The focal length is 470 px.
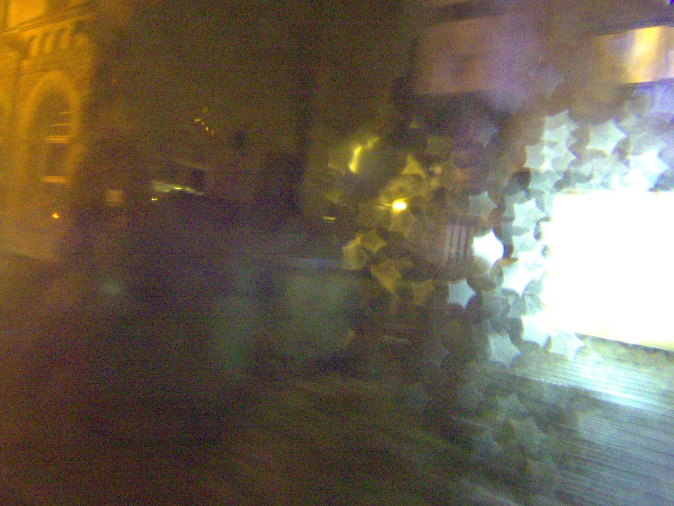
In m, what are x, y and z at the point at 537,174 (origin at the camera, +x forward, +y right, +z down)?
(9.57, 4.26, -1.60)

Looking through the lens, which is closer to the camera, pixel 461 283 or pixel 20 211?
pixel 461 283

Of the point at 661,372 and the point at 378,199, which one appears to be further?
the point at 378,199

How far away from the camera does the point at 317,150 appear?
1564cm

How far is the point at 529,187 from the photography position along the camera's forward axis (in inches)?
377

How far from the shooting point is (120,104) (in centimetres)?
1077

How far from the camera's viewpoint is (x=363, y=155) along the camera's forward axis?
18.0m

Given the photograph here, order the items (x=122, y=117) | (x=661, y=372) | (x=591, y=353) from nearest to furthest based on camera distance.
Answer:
1. (x=661, y=372)
2. (x=591, y=353)
3. (x=122, y=117)

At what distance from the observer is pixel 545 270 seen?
935cm

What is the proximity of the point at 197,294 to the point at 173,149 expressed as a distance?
10.0 m

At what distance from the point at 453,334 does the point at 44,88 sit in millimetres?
11805

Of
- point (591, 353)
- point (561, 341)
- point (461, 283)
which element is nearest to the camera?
point (461, 283)

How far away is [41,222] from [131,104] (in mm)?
3376

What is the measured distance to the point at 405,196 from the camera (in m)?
24.0

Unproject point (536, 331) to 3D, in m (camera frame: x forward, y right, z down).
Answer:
(9.13, 4.06, 1.53)

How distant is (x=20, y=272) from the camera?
971cm

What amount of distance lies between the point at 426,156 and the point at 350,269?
309 cm

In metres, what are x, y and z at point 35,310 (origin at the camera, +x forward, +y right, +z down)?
(6.98, -4.27, 0.79)

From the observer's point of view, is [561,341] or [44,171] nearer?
[561,341]

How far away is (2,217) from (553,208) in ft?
43.3

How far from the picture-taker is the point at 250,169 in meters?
14.1

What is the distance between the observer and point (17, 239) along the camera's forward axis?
462 inches

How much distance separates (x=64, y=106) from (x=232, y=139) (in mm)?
3958
